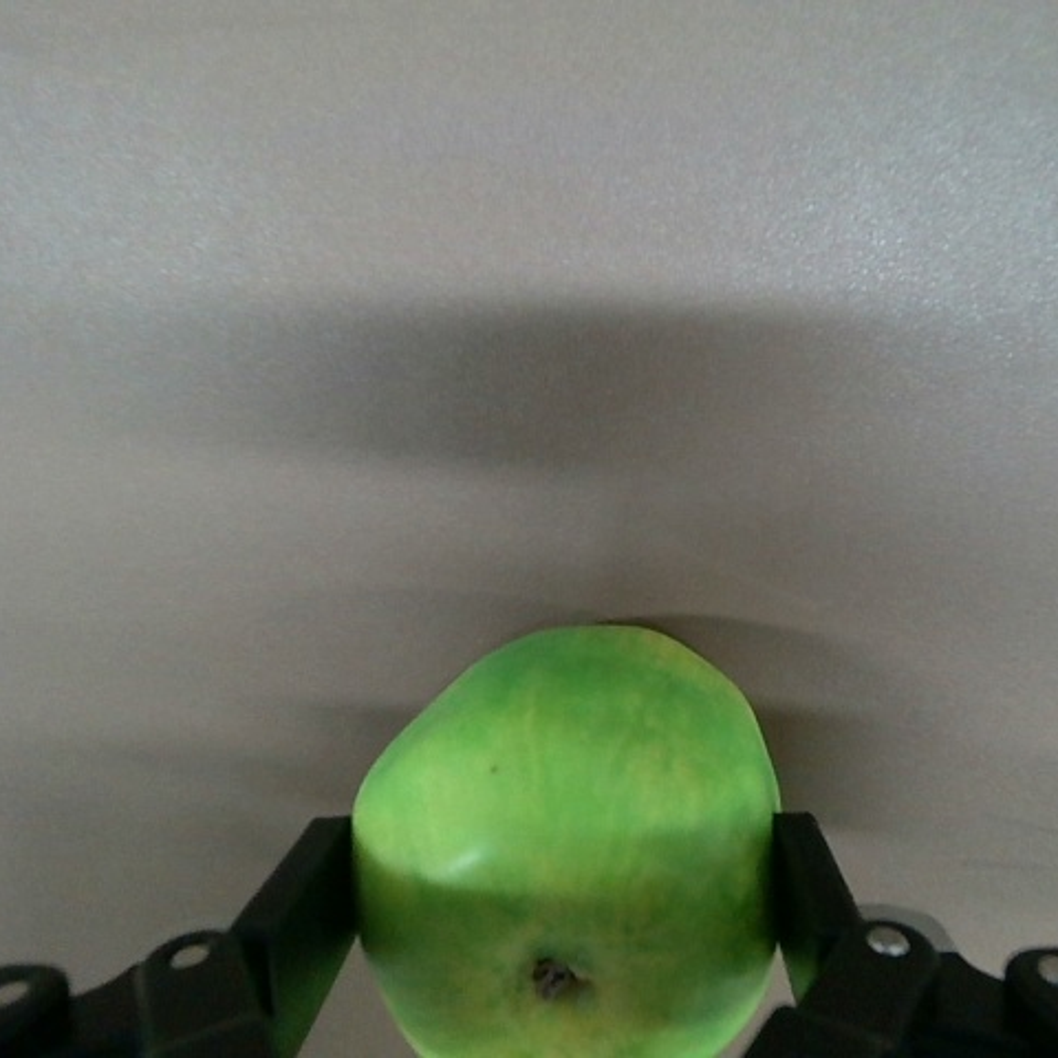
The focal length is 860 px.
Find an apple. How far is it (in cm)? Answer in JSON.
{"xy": [563, 825], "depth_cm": 12.3}
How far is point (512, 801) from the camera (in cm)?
12.5
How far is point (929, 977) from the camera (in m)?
0.10
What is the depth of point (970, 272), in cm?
14.8
